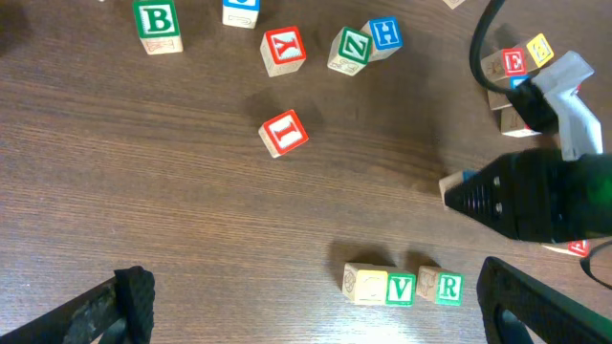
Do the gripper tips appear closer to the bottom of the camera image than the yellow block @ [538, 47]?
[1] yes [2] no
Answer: [1] yes
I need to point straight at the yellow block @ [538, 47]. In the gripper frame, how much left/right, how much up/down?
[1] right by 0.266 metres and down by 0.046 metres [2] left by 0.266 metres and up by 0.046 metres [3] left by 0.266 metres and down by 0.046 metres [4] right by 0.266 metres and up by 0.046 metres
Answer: [4] right by 0.266 metres and up by 0.046 metres
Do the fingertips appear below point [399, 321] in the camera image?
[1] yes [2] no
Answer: [2] no
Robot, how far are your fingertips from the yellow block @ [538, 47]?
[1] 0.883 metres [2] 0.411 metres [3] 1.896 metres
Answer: [2] 0.411 metres
